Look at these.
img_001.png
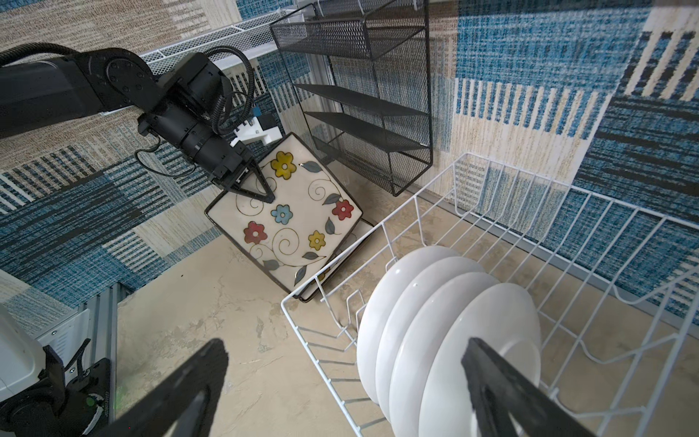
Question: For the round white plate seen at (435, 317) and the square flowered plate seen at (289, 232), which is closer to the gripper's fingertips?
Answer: The round white plate

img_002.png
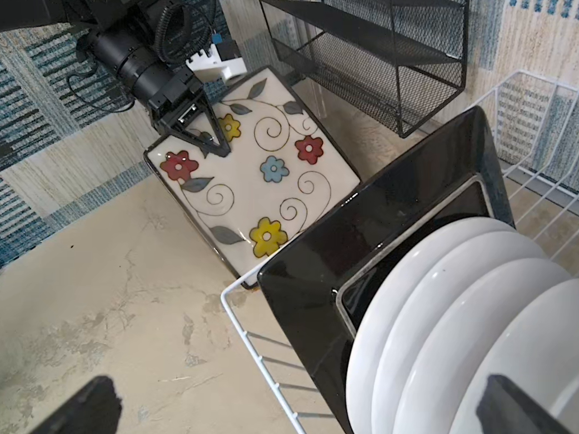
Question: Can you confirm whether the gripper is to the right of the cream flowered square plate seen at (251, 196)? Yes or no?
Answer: Yes

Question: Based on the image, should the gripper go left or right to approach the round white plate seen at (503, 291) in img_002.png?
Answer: Right

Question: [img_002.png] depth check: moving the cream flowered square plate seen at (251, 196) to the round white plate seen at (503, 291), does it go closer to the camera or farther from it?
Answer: Closer

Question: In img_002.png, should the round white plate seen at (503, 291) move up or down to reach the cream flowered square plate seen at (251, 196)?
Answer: Up

